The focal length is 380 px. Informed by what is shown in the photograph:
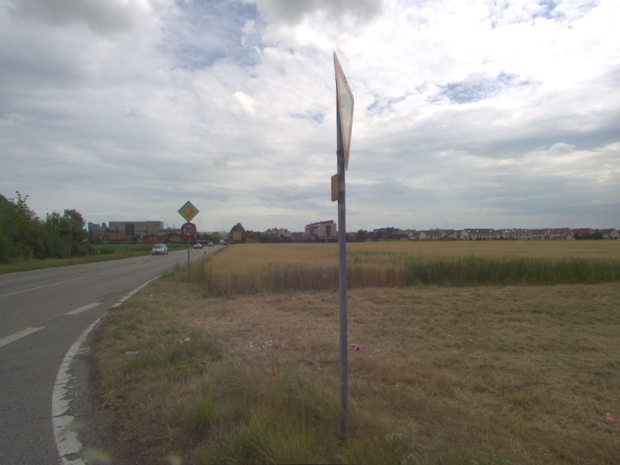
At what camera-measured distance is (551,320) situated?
7750 mm

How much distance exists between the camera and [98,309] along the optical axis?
8.82 m

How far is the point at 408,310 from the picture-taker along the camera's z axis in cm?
861

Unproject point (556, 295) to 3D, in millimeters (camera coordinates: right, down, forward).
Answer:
(7271, 1777, 11138)

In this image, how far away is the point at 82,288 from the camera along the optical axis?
13.3m

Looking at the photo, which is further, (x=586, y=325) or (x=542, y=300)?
(x=542, y=300)

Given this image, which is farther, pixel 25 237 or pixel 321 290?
pixel 25 237

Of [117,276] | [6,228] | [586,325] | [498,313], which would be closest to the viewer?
[586,325]

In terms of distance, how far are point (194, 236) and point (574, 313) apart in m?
12.6

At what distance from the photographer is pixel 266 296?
1088cm

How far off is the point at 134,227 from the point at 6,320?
51.0m

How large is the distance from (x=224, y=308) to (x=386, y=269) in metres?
6.26

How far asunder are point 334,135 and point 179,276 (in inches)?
548

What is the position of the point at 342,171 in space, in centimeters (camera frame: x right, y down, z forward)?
(26, -47, 302)

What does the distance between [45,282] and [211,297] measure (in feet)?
30.6

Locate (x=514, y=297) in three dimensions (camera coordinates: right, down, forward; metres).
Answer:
(5.84, 1.79, 10.80)

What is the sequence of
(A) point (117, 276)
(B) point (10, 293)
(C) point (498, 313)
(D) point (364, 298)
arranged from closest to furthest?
1. (C) point (498, 313)
2. (D) point (364, 298)
3. (B) point (10, 293)
4. (A) point (117, 276)

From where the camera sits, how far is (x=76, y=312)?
846 cm

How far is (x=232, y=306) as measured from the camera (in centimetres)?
905

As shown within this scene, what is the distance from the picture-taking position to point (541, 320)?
7709 millimetres

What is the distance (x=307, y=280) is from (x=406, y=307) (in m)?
3.99

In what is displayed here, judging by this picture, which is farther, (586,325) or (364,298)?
(364,298)

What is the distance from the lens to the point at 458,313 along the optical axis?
8394 millimetres
